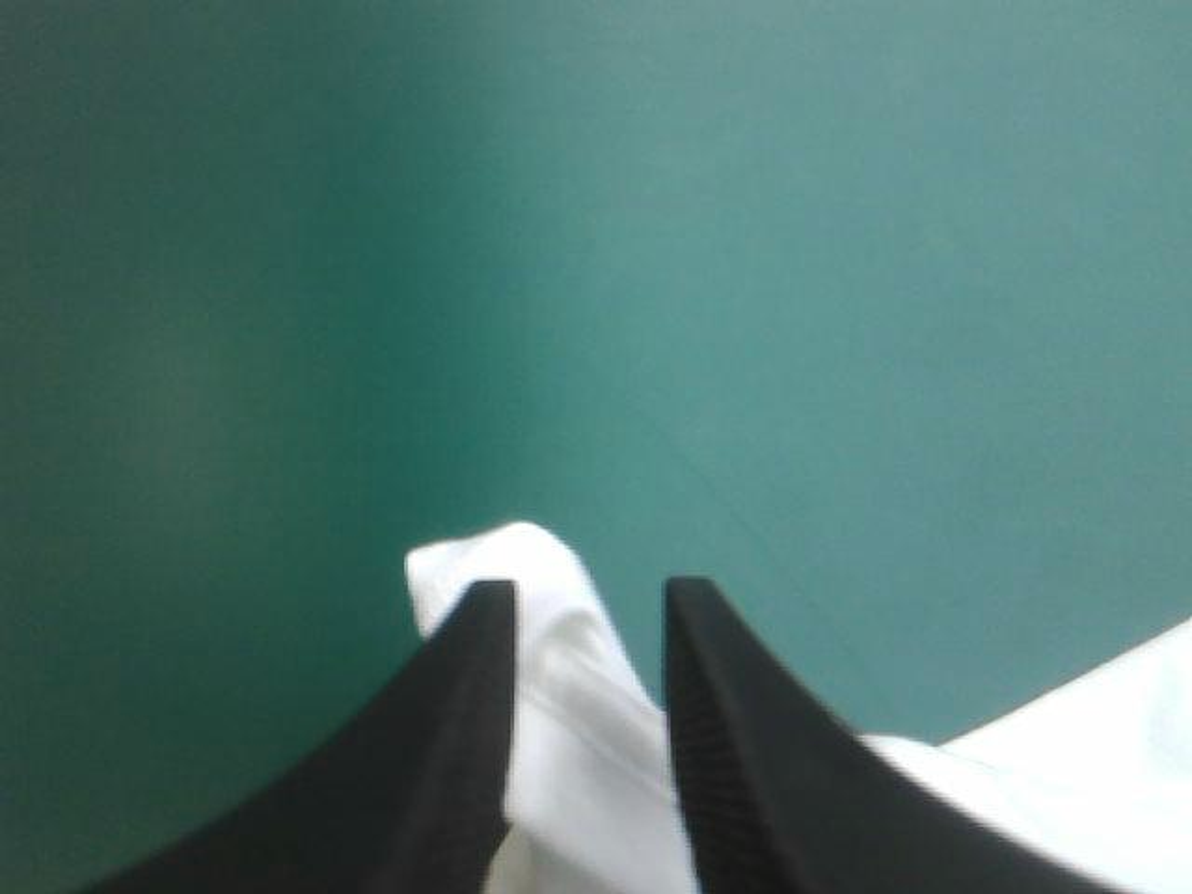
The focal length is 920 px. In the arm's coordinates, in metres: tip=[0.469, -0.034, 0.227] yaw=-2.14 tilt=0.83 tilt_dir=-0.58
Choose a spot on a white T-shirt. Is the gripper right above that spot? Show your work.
White T-shirt: pixel (580, 764)
Where the gripper would land: (595, 752)
Error right in the picture ≈ -0.004 m
Error up in the picture ≈ -0.003 m
Picture right, in the arm's axes = (cos(yaw), sin(yaw)) = (cos(-2.14), sin(-2.14)) = (-0.539, -0.842)
Picture up, in the arm's axes = (-sin(yaw), cos(yaw)) = (0.842, -0.539)
Move = error right * picture right + error up * picture up = -0.004 * (-0.539, -0.842) + (-0.003) * (0.842, -0.539) = (0.000, 0.005) m
Goal = tip + move = (0.469, -0.034) + (0.000, 0.005) = (0.469, -0.029) m
Distance to move = sqrt(0.000^2 + 0.005^2) = 0.005 m
Lined up (within 0.02 m)? 0.005 < 0.02, so yes
